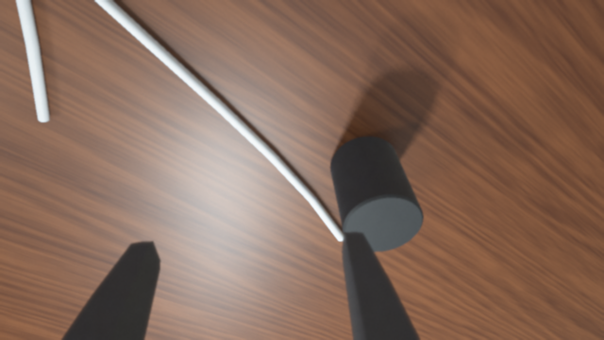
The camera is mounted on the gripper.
Q1. How far does the hand need to go straight ahead to be even with the cylinder seen at column 375, row 194? Use a full sentence.
A1. The forward offset of the cylinder seen at column 375, row 194 from the gripper's fingertips along the gripper's pointing direction is 57 mm.

Q2. Relative to my fingertips, how far to the side is the cylinder seen at column 375, row 194? Use a full sentence.
A2. Laterally, the cylinder seen at column 375, row 194 lies away from the gripper tips by 45 mm right.

Q3. fingertips to the point at column 265, row 250, forward component along the gripper's axis only? Use a full sentence.
A3. In the pointing direction, the distance still to close between the jaws and the point at column 265, row 250 is 97 mm.

Q4. sideways move needed to align with the point at column 273, row 25? Use a full sentence.
A4. To be in line with the point at column 273, row 25, the fingertips should slide 5 mm right.

Q5. Check the distance from my fingertips to the point at column 113, row 154. Use a full sentence.
A5. Distance from the claw tips to the point at column 113, row 154 is estimated at 130 mm.

